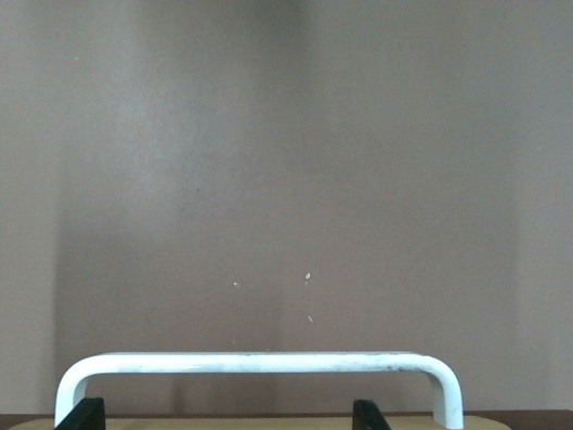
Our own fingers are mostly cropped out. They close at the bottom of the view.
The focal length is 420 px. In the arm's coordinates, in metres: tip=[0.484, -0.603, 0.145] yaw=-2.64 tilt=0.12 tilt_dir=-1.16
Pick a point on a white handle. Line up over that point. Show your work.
White handle: pixel (448, 414)
Going straight down, the gripper lands at: (229, 422)
Gap right in the picture ≈ 0.092 m
Gap up in the picture ≈ -0.003 m
Picture right, in the arm's axes = (cos(yaw), sin(yaw)) = (cos(-2.64), sin(-2.64)) = (-0.877, -0.481)
Picture up, in the arm's axes = (-sin(yaw), cos(yaw)) = (0.481, -0.877)
Move = gap right × picture right + gap up × picture up = 0.092 × (-0.877, -0.481) + (-0.003) × (0.481, -0.877) = (-0.082, -0.042) m
New position = tip + move = (0.484, -0.603) + (-0.082, -0.042) = (0.402, -0.645) m
Length of the move = √((-0.082)² + (-0.042)²) = 0.092 m
Lined up before the move (within 0.02 m)? 0.092 ≥ 0.02, so no
